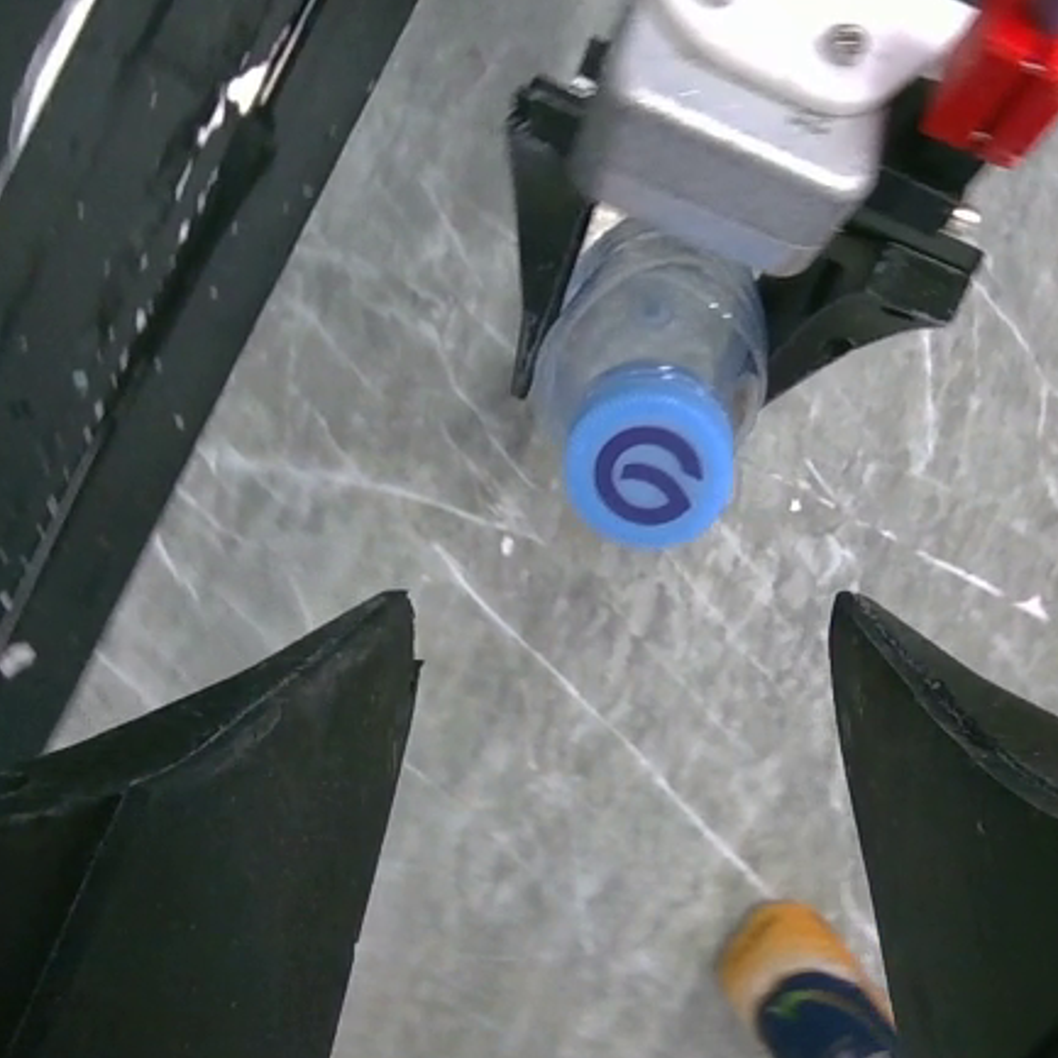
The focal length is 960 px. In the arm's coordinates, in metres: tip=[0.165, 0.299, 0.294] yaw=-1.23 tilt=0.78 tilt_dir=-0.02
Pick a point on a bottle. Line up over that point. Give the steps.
Bottle: pixel (795, 985)
Spot straight below the gripper: (432, 443)
Offset right in the image ≈ 0.149 m
Offset up in the image ≈ -0.255 m
Image right, in the arm's axes = (cos(yaw), sin(yaw)) = (cos(-1.23), sin(-1.23)) = (0.334, -0.942)
Image up, in the arm's axes = (-sin(yaw), cos(yaw)) = (0.942, 0.334)
Move = offset right × image right + offset up × image up = 0.149 × (0.334, -0.942) + (-0.255) × (0.942, 0.334) = (-0.190, -0.226) m
Target = tip + move = (0.165, 0.299) + (-0.190, -0.226) = (-0.025, 0.073) m
Distance to move = √((-0.190)² + (-0.226)²) = 0.295 m
Lined up before the move (within 0.02 m)? 0.295 ≥ 0.02, so no
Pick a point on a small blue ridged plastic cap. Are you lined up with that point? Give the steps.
Small blue ridged plastic cap: pixel (648, 448)
Spot straight below the gripper: (432, 443)
Offset right in the image ≈ 0.012 m
Offset up in the image ≈ 0.023 m
Image right, in the arm's axes = (cos(yaw), sin(yaw)) = (cos(-1.23), sin(-1.23)) = (0.334, -0.942)
Image up, in the arm's axes = (-sin(yaw), cos(yaw)) = (0.942, 0.334)
Move = offset right × image right + offset up × image up = 0.012 × (0.334, -0.942) + 0.023 × (0.942, 0.334) = (0.026, -0.004) m
Target = tip + move = (0.165, 0.299) + (0.026, -0.004) = (0.191, 0.295) m
Distance to move = √(0.026² + (-0.004)²) = 0.026 m
Lined up (within 0.02 m)? 0.026 ≥ 0.02, so no
